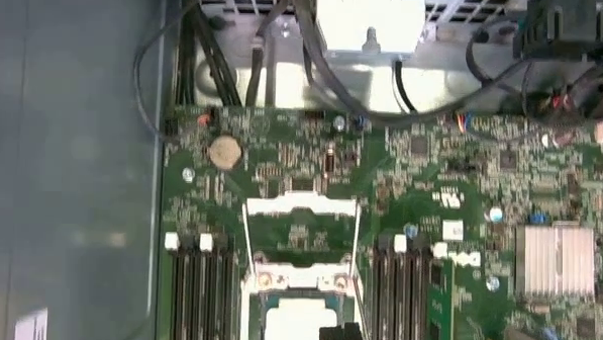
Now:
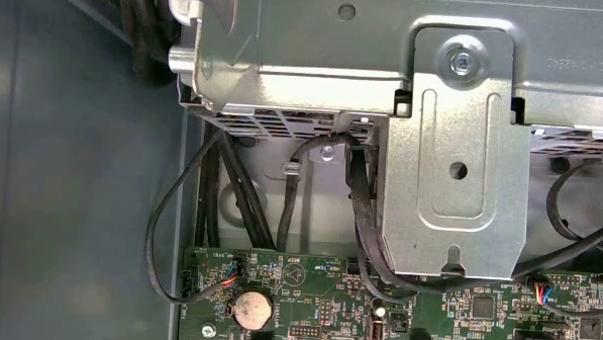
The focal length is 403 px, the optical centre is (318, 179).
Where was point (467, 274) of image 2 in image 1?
[382, 48]
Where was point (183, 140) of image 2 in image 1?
[163, 12]
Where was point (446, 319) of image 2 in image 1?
[389, 157]
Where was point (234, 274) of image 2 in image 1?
[208, 114]
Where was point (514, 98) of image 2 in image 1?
out of view
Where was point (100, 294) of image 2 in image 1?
[98, 82]
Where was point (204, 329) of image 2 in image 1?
[184, 173]
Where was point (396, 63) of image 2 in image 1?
out of view
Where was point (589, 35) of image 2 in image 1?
out of view
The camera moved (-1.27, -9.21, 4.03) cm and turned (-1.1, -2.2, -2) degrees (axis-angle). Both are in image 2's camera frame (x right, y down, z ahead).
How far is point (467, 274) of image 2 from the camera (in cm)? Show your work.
Match in image 1: (382, 48)
Lens distortion: small
With the camera's turn undone = (382, 48) rotated by (1.1, 2.2, 2) degrees = (403, 41)
Parallax in y = 41 - 274 = -233 px
Pixels from centre = 41 - 179 = -138 px
Depth = (focal length · move down - pixels from centre · move ahead) / parallax = (403 · (-9.21) - (-138) · 4.03) / (-233) = (-3711.63 - (-556.14)) / (-233) = -3155.49 / (-233) = 13.5 cm
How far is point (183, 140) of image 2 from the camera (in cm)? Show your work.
Match in image 1: (163, 12)
Lens distortion: small
With the camera's turn undone = (163, 12) rotated by (1.1, 2.2, 2) degrees = (185, 0)
Parallax in y = 0 - 140 = -140 px
Pixels from centre = 0 - 179 = -179 px
Depth = (focal length · move down - pixels from centre · move ahead) / parallax = (403 · (-9.21) - (-179) · 4.03) / (-140) = (-3711.63 - (-721.37)) / (-140) = -2990.26 / (-140) = 21.4 cm
